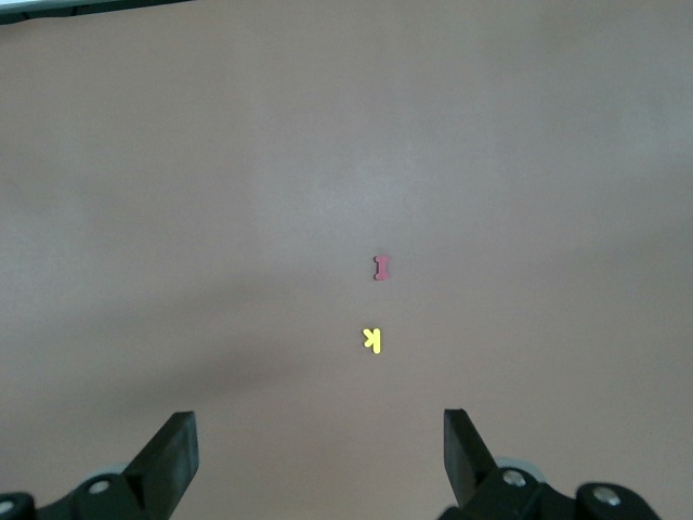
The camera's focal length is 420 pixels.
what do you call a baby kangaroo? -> a joey
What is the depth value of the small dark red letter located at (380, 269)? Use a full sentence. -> In this image, the depth of the small dark red letter located at (380, 269) is roughly 55.1 cm.
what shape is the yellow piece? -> like a letter y
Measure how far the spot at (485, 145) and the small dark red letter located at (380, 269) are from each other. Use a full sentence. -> The actual distance between the spot at (485, 145) and the small dark red letter located at (380, 269) is close to 21.7 cm.
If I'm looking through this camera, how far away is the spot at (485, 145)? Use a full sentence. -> The photo places the spot at (485, 145) at a depth of 55.9 cm.
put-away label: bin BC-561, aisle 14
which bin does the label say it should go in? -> it should go in bin BC-561.
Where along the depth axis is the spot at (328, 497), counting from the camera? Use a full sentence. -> Measured from the camera, the spot at (328, 497) is 56.7 cm away.
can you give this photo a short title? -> two tiny pieces below a gripper
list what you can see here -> a small pink piece, a small yellow piece, a plain greyish-beige surface and two black gripper fingers.
